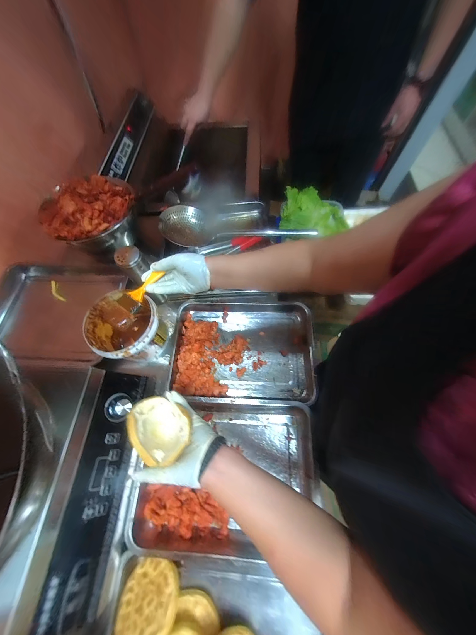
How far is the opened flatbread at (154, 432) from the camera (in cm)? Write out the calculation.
Edge pixels: (158, 396), (158, 467)
Real span ≈ 12.4 cm
Span in the image = 467 - 396 = 71 px
Focal length ≈ 210 px
Depth = focal length · real span / span in the image = 210 · 12.4 / 71 = 36.7 cm
